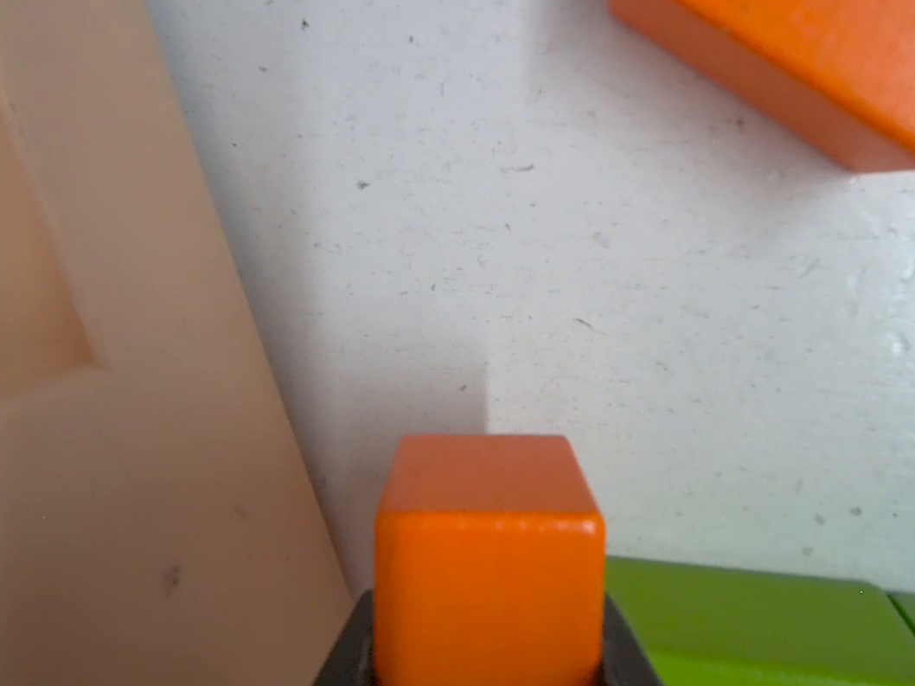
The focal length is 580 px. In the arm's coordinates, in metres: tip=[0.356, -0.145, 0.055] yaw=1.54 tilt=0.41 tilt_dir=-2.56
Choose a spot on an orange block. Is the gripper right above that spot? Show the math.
Orange block: pixel (486, 596)
Where the gripper would land: (479, 624)
Error right in the image ≈ 0.005 m
Error up in the image ≈ 0.017 m
Image right, in the arm's axes = (cos(yaw), sin(yaw)) = (cos(1.54), sin(1.54)) = (0.031, 1.000)
Image up, in the arm's axes = (-sin(yaw), cos(yaw)) = (-1.000, 0.031)
Move = error right · image right + error up · image up = 0.005 · (0.031, 1.000) + 0.017 · (-1.000, 0.031) = (-0.017, 0.006) m
Goal = tip + move = (0.356, -0.145) + (-0.017, 0.006) = (0.339, -0.139) m
Length of the move = √((-0.017)² + 0.006²) = 0.018 m
Lined up (within 0.02 m)? 0.018 < 0.02, so yes
